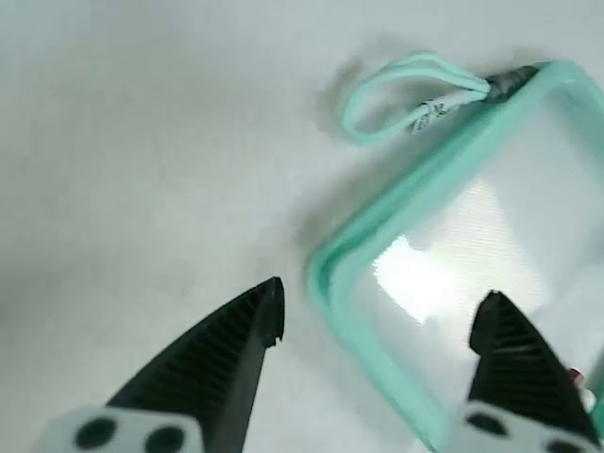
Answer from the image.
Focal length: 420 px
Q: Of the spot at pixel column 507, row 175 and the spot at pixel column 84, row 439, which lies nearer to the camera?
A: spot at pixel column 84, row 439
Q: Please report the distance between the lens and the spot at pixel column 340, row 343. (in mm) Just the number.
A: 231
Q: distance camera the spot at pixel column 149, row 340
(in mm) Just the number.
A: 210
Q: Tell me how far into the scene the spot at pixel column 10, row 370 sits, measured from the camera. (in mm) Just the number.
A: 199
